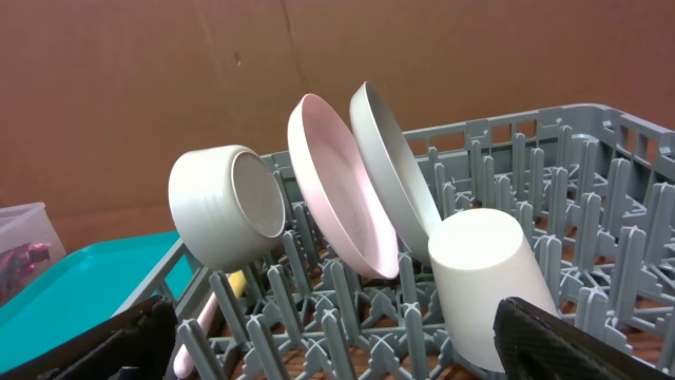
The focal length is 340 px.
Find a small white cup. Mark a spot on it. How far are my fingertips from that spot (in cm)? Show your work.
Where the fingertips would meet: pixel (333, 314), depth ≈ 9.5 cm
Small white cup: pixel (483, 262), depth ≈ 19.1 cm
Forward = object depth − fingertip depth = 19.1 − 9.5 = 9.6 cm
Right of the fingertips ≈ 8.4 cm
Down from the fingertips ≈ 0.6 cm
Total distance = √(forward² + right² + down²) = √(9.6² + 8.4² + 0.6²) = 12.8 cm
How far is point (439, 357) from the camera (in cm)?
24.1
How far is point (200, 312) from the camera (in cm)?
31.9
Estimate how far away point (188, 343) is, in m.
0.235
